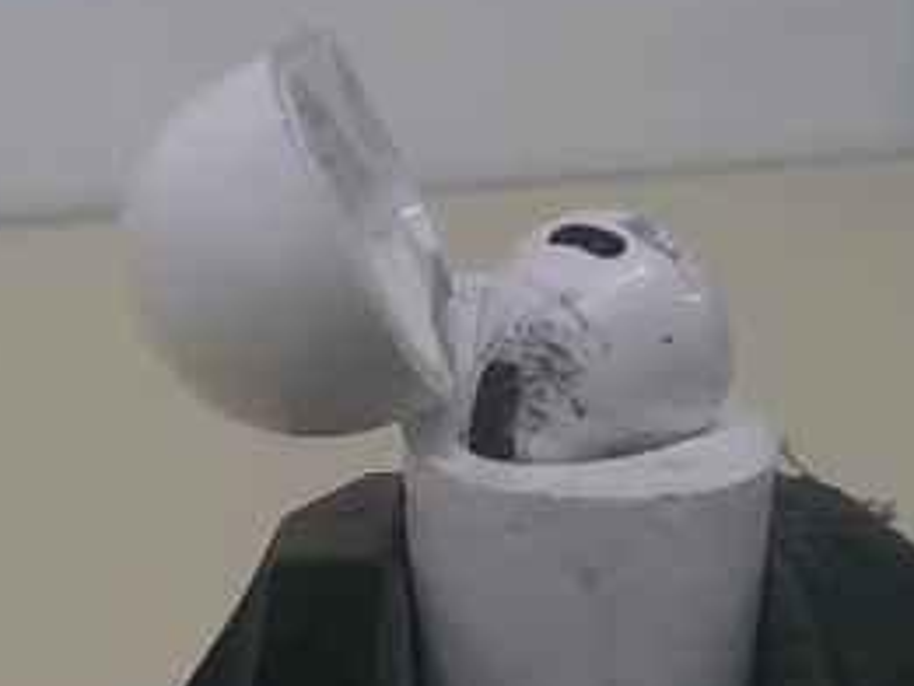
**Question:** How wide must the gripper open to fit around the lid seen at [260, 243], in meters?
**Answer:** ~0.018 meters

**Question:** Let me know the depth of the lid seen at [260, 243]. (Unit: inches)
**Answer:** ~2.7 inches

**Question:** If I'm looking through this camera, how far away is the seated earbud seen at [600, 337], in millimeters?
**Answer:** ~73 millimeters

